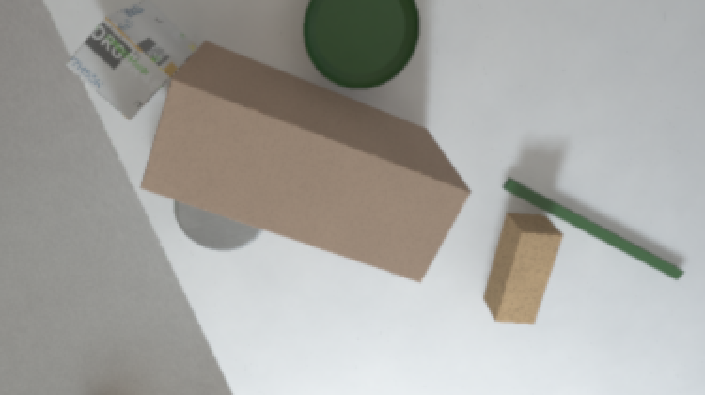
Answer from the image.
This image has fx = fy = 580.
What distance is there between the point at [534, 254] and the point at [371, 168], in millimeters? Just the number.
237
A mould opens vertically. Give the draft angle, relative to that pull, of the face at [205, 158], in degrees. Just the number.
90
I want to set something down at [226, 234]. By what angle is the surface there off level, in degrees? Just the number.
0
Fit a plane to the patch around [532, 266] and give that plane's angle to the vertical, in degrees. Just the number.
90
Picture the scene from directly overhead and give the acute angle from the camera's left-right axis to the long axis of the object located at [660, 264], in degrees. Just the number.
29
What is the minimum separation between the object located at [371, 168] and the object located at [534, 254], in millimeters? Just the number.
111
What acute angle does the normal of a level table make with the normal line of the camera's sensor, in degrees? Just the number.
24
